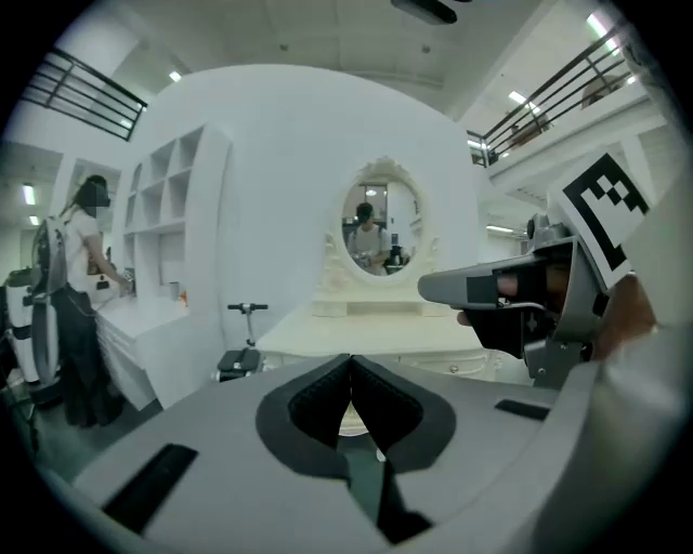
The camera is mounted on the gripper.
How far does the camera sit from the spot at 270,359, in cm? Depth: 50.4 centimetres.
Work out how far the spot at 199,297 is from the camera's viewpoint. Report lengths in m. Depth: 0.736 metres.
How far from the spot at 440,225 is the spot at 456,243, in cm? 15.0 centimetres or so.
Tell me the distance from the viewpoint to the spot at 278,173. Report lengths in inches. About 33.7 inches.
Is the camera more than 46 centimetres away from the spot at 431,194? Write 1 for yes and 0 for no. 1
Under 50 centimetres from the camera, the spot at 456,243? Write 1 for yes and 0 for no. 0
